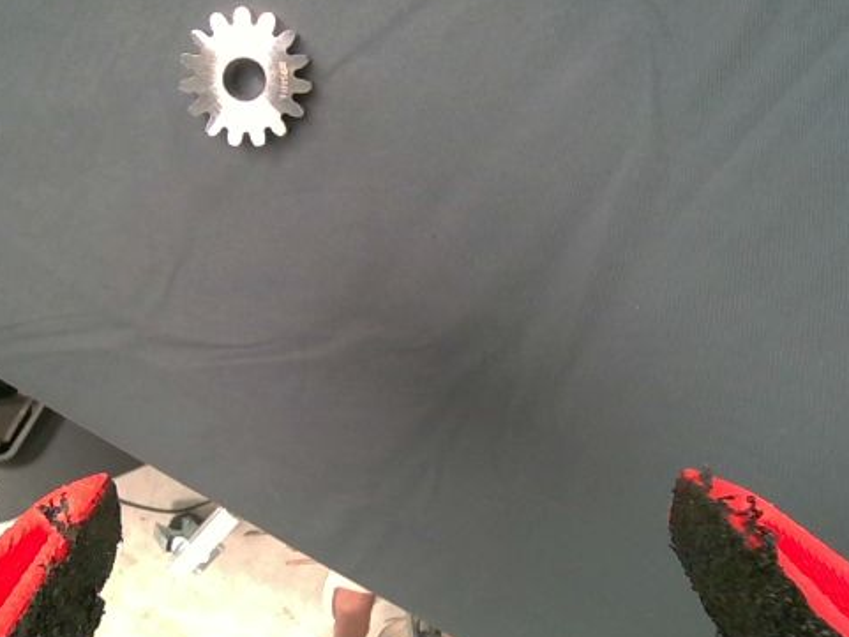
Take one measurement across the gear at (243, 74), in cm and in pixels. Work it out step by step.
Actual size ≈ 5.0 cm
Opposite edges: (213, 14), (272, 131)
Size in pixels = sqrt((272 - 213)^2 + (131 - 14)^2) = 131 px
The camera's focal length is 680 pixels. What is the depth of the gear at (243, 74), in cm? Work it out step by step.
Distance = focal length * actual size / size in pixels = 680 * 5.0 / 131 = 26.0 cm
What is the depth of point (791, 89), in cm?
27.9
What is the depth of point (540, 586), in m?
0.387
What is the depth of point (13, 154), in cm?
29.0
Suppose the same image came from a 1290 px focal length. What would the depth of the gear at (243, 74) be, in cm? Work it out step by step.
Distance = focal length * actual size / size in pixels = 1290 * 5.0 / 131 = 49.2 cm
